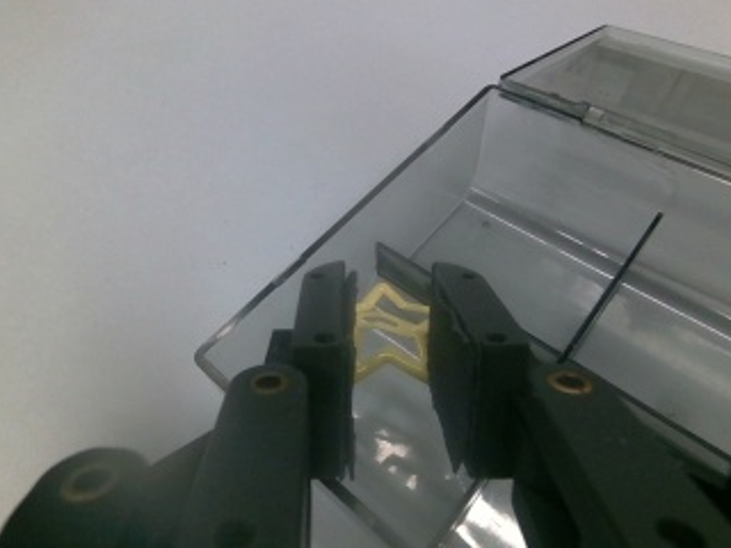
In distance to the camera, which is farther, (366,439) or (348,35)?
(348,35)

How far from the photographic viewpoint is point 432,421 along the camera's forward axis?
0.14m

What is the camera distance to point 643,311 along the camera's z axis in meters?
0.15

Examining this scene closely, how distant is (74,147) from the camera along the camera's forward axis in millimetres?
222

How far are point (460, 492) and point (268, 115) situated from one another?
0.17 metres

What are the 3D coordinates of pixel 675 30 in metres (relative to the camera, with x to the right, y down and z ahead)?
(0.147, -0.116, 0.241)

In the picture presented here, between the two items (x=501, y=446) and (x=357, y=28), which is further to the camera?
(x=357, y=28)

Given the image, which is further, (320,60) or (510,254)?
(320,60)

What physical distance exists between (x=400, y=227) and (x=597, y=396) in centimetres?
9.4

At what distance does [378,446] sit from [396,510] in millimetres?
17

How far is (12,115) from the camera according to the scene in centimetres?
24.0

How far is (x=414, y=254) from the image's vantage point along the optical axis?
0.565 feet

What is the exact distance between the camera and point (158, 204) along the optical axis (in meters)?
0.20

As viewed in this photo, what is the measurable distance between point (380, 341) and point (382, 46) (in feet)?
0.56

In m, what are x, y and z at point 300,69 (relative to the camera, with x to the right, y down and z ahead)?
(-0.032, -0.102, 0.245)

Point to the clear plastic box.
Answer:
(592, 284)

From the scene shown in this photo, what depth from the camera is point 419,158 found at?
142 mm

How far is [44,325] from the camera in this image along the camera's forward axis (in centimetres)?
16.7
